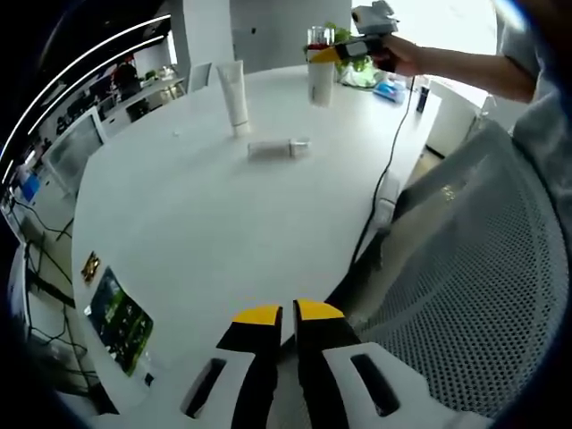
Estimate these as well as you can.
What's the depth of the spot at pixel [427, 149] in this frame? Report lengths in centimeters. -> 181.7 cm
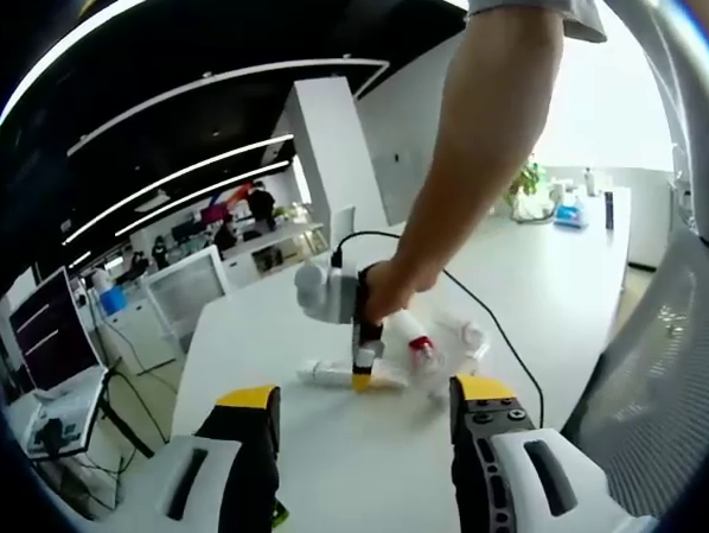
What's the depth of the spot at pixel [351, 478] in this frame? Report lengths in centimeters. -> 20.8 cm
